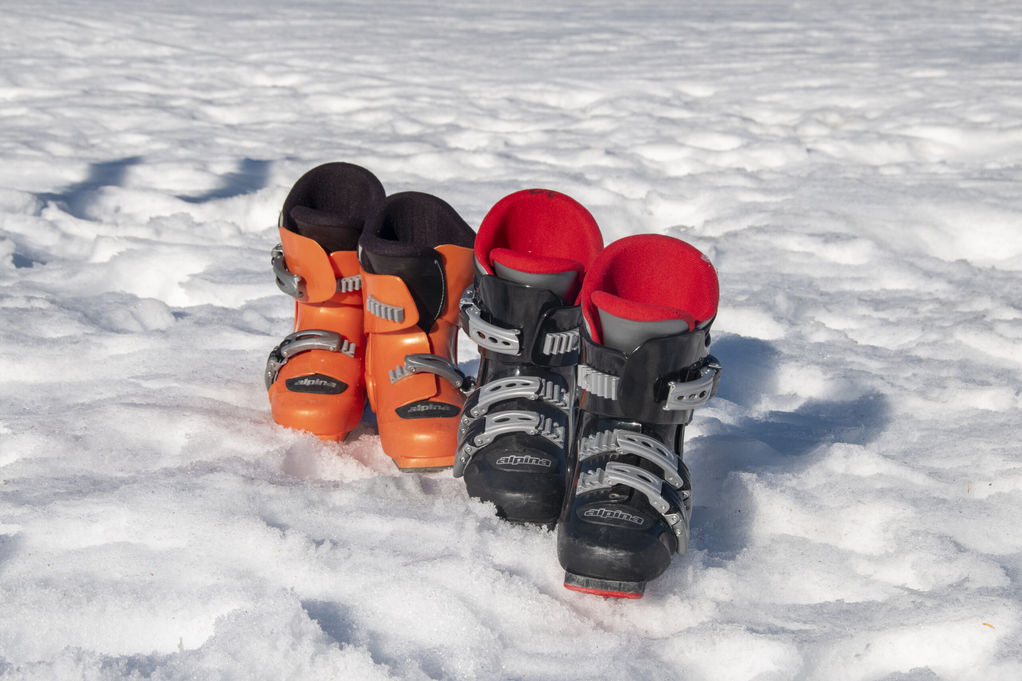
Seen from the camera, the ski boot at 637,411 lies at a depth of 97.9 centimeters.
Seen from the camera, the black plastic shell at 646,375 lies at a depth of 96.5 centimeters.
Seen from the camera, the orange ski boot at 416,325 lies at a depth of 118.3 centimeters.
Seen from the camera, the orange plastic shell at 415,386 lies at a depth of 116.3 centimeters.
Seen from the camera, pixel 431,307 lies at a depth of 117.5 centimeters.
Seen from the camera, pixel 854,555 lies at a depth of 101.4 centimeters.
